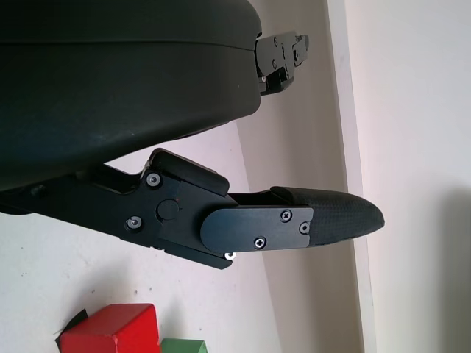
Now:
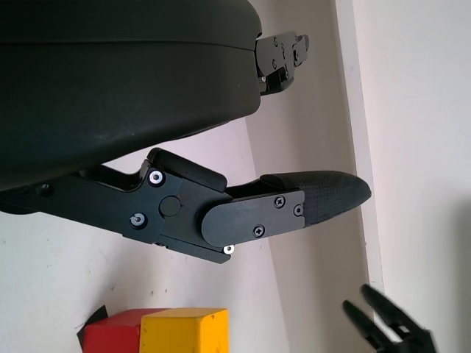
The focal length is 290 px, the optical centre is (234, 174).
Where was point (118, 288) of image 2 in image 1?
[100, 291]
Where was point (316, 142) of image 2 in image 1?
[306, 137]
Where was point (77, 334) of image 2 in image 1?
[56, 340]
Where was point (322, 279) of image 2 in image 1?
[310, 271]
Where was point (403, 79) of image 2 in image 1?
[395, 75]
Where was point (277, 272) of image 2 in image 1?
[266, 264]
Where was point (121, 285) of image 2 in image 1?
[102, 288]
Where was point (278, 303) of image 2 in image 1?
[267, 294]
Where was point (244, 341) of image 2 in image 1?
[231, 334]
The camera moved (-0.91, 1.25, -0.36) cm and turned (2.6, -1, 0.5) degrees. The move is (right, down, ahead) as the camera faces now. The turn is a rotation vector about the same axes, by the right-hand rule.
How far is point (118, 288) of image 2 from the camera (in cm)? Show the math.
Match in image 1: (100, 291)
Lens distortion: small
With the camera's turn undone = (100, 291) rotated by (-2.6, 1, -0.5) degrees = (105, 307)
Shift in y = 307 − 288 = 19 px
Pixels from centre = 307 − 174 = 133 px
Depth = (focal length × move down − pixels from centre × move ahead) / shift = (290 × 1.25 − 133 × (-0.36)) / 19 = (362.5 − (-47.88)) / 19 = 410.38 / 19 = 21.6 cm
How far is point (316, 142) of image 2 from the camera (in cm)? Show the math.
Match in image 1: (306, 137)
Lens distortion: small
With the camera's turn undone = (306, 137) rotated by (-2.6, 1, -0.5) degrees = (311, 150)
Shift in y = 150 − 142 = 8 px, too small to triangulate
Depth ≈ 47.6 cm
